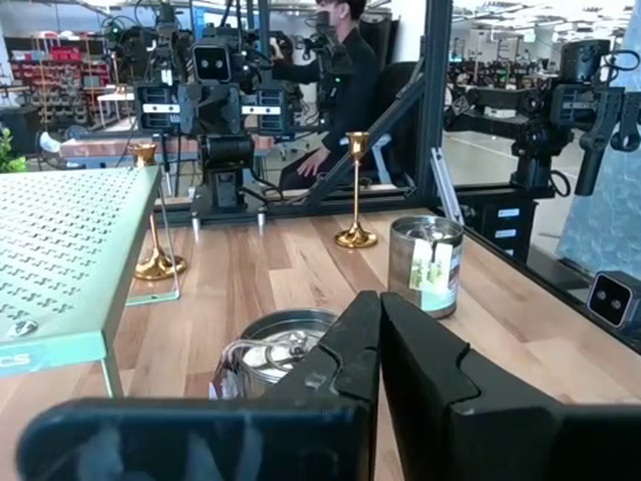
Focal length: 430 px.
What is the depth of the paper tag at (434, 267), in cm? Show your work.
Real size ≈ 3.9 cm
Edge pixels: (411, 264), (451, 270)
Apparent size = √((451 - 411)² + (270 - 264)²) = 40 px
Distance from the camera = focal length · real size / apparent size = 430 · 3.9 / 40 = 41.9 cm
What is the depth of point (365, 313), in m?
0.090
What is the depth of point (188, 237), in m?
0.684
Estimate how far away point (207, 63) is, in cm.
54.9
